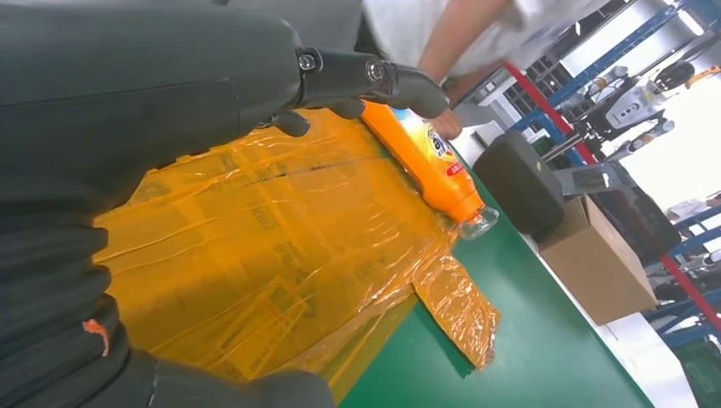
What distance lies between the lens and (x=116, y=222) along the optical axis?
0.751ft
